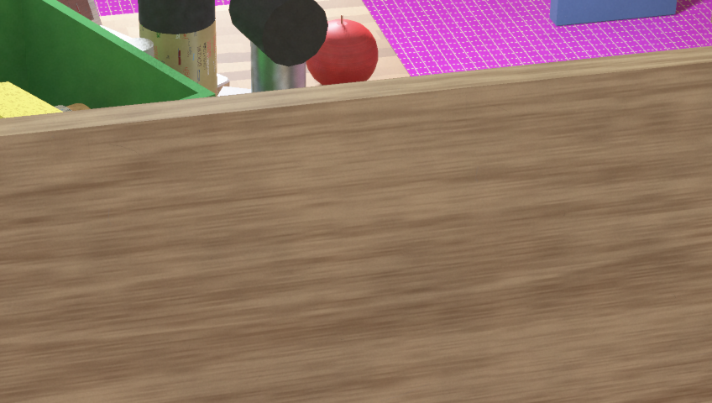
Is the spot at pixel 127,6 nearer to the point the photo was taken from than the spot at pixel 103,185? Reply YES or NO.
NO
Which is nearer in depth, the spot at pixel 699,23 or the spot at pixel 418,342?
the spot at pixel 418,342
Tell me whether the spot at pixel 68,0 is closer to the camera than the spot at pixel 31,304. Reply YES or NO.
NO
What's the range from the camera to the spot at pixel 213,70?
1.76 metres
